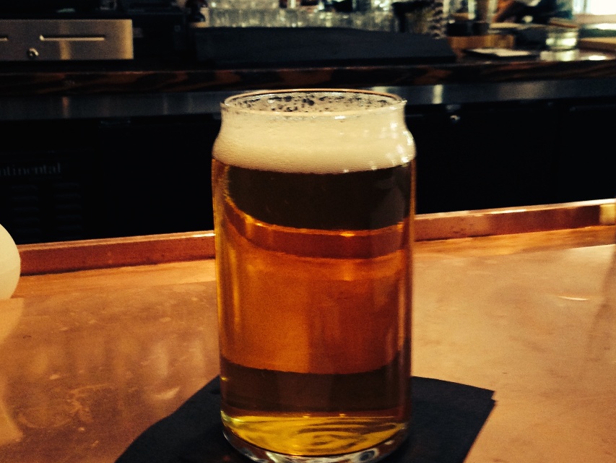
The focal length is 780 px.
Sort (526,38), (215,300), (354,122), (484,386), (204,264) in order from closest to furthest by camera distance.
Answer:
(354,122)
(484,386)
(215,300)
(204,264)
(526,38)

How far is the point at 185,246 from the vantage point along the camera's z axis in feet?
2.56

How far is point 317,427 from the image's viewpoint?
0.40 meters

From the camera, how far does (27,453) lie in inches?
16.5

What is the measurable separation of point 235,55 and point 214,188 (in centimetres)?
161

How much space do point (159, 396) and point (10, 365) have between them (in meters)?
0.11

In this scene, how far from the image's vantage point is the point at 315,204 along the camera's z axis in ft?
1.27

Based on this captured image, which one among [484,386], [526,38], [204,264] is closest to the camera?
[484,386]

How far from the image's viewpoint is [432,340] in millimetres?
565

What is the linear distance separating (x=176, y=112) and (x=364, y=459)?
160 centimetres

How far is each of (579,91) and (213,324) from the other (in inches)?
73.9

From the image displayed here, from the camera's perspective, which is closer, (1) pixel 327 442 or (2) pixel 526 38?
(1) pixel 327 442

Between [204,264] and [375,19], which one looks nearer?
[204,264]

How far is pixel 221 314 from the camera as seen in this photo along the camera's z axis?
0.44 m

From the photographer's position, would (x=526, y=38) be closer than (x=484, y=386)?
No

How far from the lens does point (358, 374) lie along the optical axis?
1.34ft

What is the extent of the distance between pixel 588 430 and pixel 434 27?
91.9 inches

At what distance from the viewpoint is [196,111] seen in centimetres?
192

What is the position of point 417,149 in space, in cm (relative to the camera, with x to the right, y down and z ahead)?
(29, -22, 209)

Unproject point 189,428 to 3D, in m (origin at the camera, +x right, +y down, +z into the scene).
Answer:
(-0.07, 0.11, 0.45)

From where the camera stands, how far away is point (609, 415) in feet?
1.48

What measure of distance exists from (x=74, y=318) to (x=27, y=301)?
0.06 m

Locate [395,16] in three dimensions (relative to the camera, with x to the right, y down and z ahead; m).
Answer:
(0.31, -0.77, 2.80)
